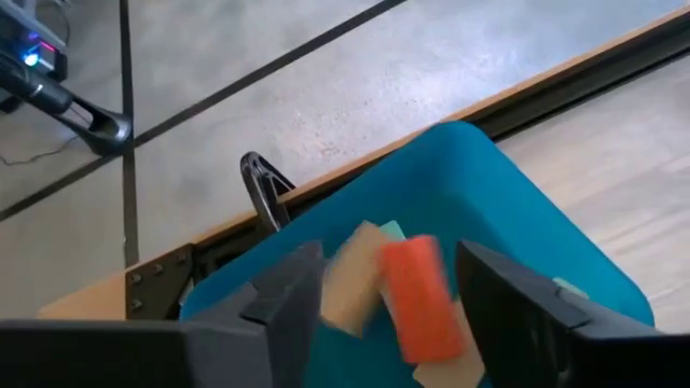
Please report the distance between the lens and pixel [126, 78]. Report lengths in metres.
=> Approximately 1.911 m.
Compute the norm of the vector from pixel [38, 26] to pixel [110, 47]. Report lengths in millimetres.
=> Approximately 479 mm.
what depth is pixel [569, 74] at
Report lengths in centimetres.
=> Approximately 22.7 cm.
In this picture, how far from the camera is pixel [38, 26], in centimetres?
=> Approximately 212.3 cm.
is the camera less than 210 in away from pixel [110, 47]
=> Yes.
